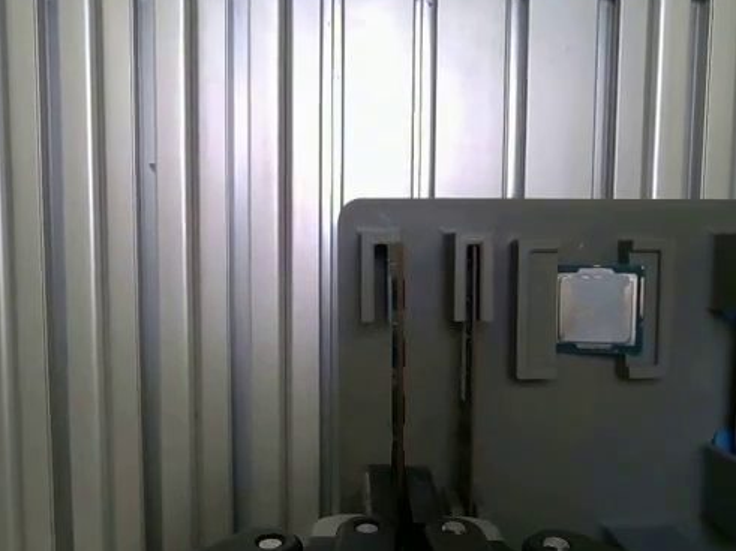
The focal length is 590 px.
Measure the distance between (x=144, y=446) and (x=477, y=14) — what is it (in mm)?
235

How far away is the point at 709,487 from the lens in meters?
0.25

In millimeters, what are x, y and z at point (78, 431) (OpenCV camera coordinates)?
(-126, 68, 251)

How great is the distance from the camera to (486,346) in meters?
0.25

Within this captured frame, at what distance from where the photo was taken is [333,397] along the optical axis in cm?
25.5

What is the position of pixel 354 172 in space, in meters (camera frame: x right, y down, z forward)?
(-0.006, -0.043, 0.253)

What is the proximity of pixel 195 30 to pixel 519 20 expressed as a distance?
5.40 inches

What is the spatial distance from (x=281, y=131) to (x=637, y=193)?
6.12 inches

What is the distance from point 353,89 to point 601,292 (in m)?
0.13

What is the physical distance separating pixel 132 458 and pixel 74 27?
0.18 m

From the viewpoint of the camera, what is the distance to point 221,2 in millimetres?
250

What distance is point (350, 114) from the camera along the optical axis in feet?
0.83

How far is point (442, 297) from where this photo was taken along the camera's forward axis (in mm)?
249

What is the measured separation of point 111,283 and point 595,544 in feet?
0.70

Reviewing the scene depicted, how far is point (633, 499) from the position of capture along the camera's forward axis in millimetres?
257

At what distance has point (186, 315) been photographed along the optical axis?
252 mm

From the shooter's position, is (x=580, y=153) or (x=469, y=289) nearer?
(x=469, y=289)

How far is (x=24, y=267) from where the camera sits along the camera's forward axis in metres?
0.25

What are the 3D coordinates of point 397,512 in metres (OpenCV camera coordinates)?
(0.007, 0.053, 0.130)

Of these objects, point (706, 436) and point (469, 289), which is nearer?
point (469, 289)
